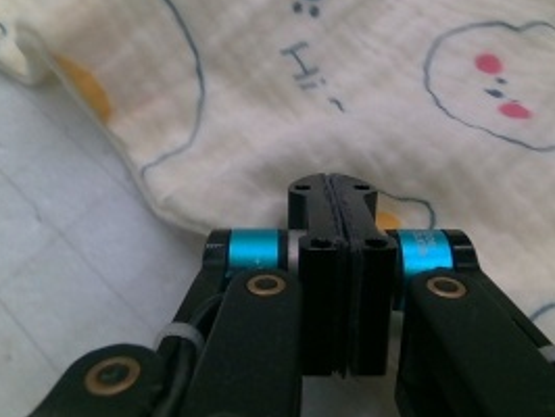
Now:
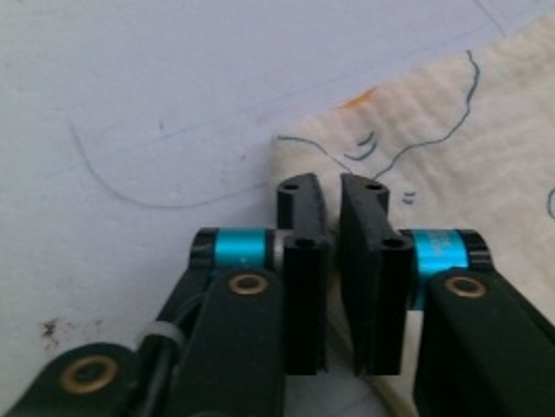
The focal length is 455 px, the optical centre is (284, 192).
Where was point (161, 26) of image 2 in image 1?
out of view
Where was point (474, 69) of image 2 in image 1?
out of view
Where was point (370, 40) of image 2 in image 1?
out of view
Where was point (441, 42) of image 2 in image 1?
out of view
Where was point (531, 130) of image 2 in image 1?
out of view
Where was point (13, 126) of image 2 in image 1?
out of view
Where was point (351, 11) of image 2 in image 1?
out of view
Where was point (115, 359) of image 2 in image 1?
on the gripper
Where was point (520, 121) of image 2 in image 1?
out of view
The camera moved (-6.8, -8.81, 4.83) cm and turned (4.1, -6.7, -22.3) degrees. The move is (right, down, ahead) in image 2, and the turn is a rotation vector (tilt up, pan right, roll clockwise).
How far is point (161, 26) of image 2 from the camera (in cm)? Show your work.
Same point in image 1: out of view, so can't triangulate
Depth: about 14.7 cm
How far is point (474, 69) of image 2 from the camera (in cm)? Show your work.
Same point in image 1: out of view, so can't triangulate
Depth: about 14.9 cm
